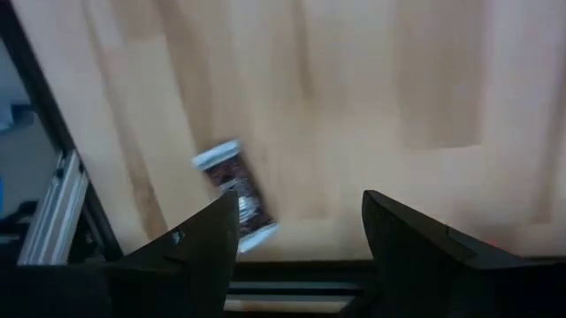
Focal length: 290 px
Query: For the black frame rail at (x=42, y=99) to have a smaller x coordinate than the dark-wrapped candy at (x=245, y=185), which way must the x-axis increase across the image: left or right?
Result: right
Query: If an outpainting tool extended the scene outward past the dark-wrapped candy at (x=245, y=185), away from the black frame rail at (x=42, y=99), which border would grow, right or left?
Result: right
